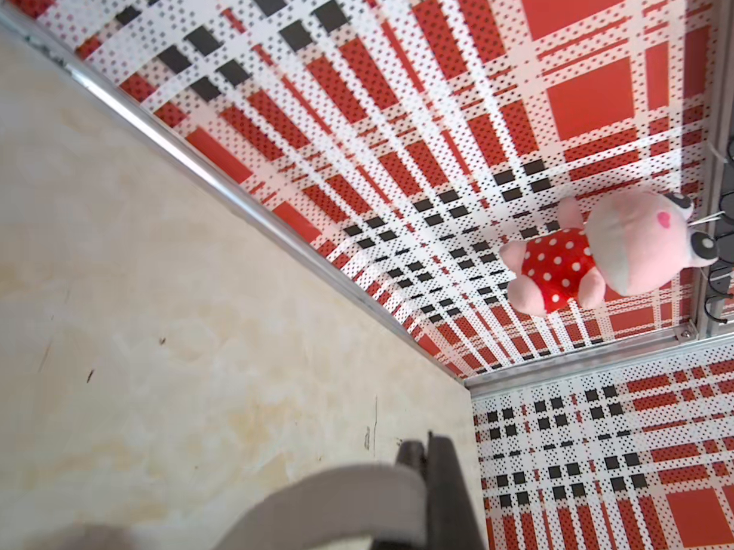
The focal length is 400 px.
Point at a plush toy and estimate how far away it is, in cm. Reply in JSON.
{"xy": [633, 245], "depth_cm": 38.6}
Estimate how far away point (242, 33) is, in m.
0.31
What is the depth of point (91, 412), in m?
0.23
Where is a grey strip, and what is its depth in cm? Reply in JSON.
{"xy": [367, 499], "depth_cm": 7.2}
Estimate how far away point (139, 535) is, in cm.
23.5
